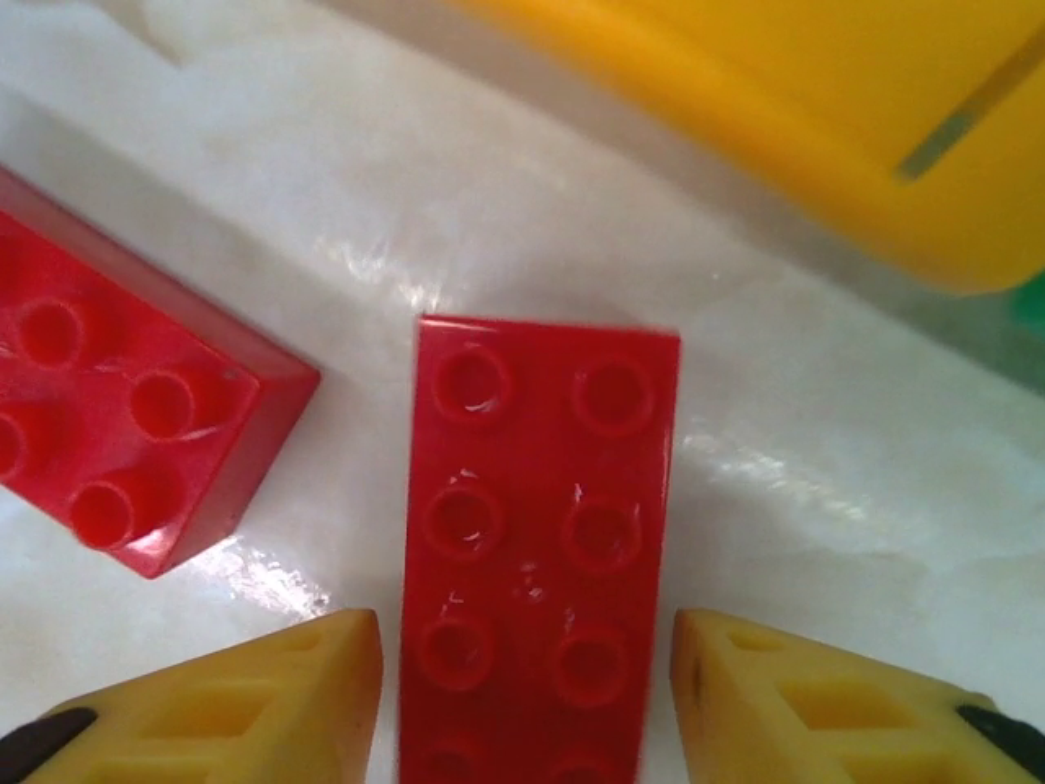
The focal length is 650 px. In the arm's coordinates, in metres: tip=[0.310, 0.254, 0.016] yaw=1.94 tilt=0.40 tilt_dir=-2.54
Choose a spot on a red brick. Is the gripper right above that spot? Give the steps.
Red brick: at (539, 507)
Where the gripper would land: (527, 641)
Error right in the image ≈ 0.004 m
Error up in the image ≈ 0.023 m
Image right, in the arm's axes = (cos(yaw), sin(yaw)) = (cos(1.94), sin(1.94)) = (-0.361, 0.933)
Image up, in the arm's axes = (-sin(yaw), cos(yaw)) = (-0.933, -0.361)
Move = error right · image right + error up · image up = 0.004 · (-0.361, 0.933) + 0.023 · (-0.933, -0.361) = (-0.023, -0.005) m
New position = tip + move = (0.310, 0.254) + (-0.023, -0.005) = (0.287, 0.249) m
Distance to move = √((-0.023)² + (-0.005)²) = 0.024 m
Lined up (within 0.02 m)? 0.024 ≥ 0.02, so no
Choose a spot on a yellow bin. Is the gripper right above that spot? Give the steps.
Yellow bin: at (768, 98)
Where the gripper would land: (527, 641)
Error right in the image ≈ 0.026 m
Error up in the image ≈ 0.065 m
Image right, in the arm's axes = (cos(yaw), sin(yaw)) = (cos(1.94), sin(1.94)) = (-0.361, 0.933)
Image up, in the arm's axes = (-sin(yaw), cos(yaw)) = (-0.933, -0.361)
Move = error right · image right + error up · image up = 0.026 · (-0.361, 0.933) + 0.065 · (-0.933, -0.361) = (-0.070, 0.001) m
New position = tip + move = (0.310, 0.254) + (-0.070, 0.001) = (0.240, 0.255) m
Distance to move = √((-0.070)² + 0.001²) = 0.070 m
Lined up (within 0.02 m)? 0.070 ≥ 0.02, so no
